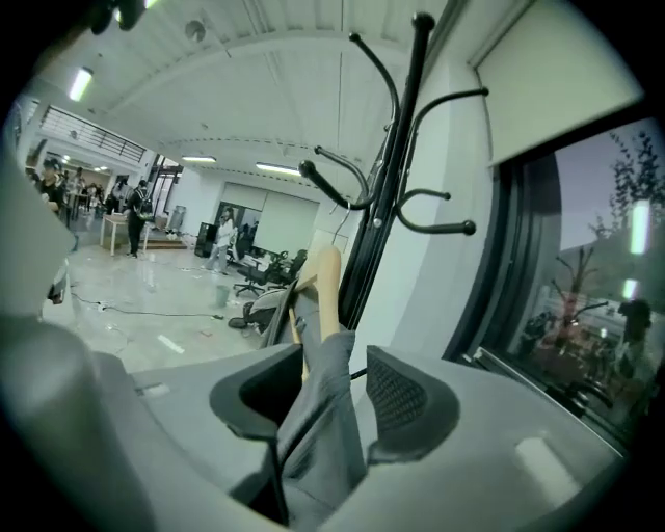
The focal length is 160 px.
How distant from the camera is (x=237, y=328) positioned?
173.9cm

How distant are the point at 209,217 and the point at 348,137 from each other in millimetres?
4721

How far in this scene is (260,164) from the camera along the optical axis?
2632 mm

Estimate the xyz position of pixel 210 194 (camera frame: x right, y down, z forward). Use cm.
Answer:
(-390.9, -223.1, 399.0)

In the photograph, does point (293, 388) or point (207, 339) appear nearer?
point (293, 388)

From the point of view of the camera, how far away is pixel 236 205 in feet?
13.835

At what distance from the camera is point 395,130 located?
20.6 centimetres

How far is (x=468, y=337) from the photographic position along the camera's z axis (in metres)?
0.398

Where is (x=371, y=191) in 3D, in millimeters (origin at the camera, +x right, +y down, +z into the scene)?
(57, -111, 221)

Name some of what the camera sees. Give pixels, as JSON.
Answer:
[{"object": "big dark-framed window", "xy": [588, 311]}]

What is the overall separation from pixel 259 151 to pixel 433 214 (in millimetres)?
3346

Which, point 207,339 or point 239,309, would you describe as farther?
point 239,309

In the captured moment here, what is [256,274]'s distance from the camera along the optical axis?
2761 millimetres

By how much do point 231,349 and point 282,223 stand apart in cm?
355.1

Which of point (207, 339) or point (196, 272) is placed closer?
point (207, 339)

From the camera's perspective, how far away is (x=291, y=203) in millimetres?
4162

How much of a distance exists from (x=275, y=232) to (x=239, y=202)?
1.585 meters

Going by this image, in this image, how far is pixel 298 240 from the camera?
13.996 feet
